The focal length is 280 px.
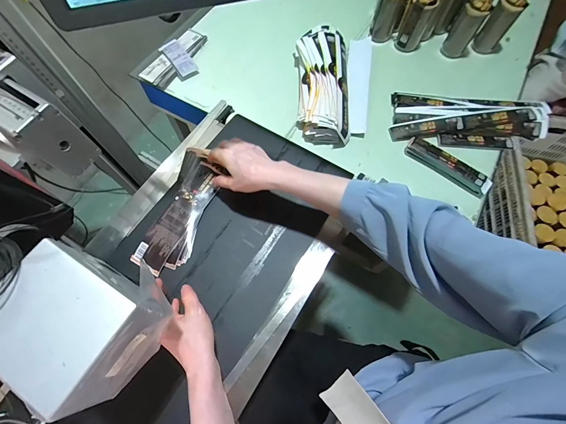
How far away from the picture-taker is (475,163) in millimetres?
683

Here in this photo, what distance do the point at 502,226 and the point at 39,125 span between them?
4.373 ft

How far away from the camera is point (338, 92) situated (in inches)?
27.71

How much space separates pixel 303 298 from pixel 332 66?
1.920ft

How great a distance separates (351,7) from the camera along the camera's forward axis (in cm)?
97.3

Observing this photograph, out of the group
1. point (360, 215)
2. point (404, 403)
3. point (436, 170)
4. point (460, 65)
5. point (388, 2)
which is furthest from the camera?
point (460, 65)

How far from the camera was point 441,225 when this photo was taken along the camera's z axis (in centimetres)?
36.6

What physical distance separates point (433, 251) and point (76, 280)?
388mm

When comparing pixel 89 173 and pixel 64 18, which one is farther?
pixel 89 173

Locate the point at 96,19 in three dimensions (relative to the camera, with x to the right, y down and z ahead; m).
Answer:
(-0.205, -0.211, 0.296)

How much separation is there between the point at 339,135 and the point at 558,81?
3.508 ft

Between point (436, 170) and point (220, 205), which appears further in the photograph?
point (436, 170)

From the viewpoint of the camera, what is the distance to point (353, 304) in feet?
3.619

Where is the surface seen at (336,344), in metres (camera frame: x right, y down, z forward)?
(0.119, 0.301, 0.627)

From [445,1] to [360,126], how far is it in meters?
0.438

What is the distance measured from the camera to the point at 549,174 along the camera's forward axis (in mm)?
1210

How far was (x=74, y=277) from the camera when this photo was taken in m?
0.230

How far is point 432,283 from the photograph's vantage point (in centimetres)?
36.5

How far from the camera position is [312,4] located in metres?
1.058

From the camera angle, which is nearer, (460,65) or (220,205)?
(220,205)

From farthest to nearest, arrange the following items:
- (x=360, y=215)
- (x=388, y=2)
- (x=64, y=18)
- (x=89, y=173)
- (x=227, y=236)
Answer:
1. (x=89, y=173)
2. (x=388, y=2)
3. (x=227, y=236)
4. (x=360, y=215)
5. (x=64, y=18)

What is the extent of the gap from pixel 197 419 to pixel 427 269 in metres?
0.344

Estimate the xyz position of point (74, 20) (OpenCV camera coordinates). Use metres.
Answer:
(-0.217, -0.200, 0.280)
